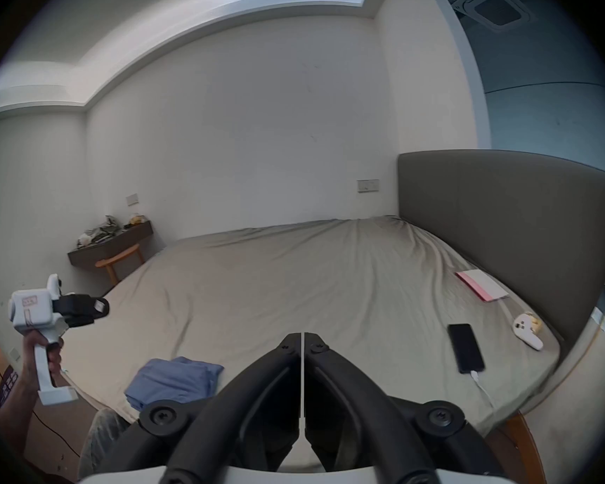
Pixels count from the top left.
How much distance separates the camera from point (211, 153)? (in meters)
1.4 metres
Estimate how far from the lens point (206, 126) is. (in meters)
1.3 metres
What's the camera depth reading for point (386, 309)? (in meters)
0.6 metres
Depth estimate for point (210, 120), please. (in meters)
1.3 metres
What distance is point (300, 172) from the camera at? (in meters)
1.4 metres
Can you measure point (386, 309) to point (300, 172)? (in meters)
1.2 metres
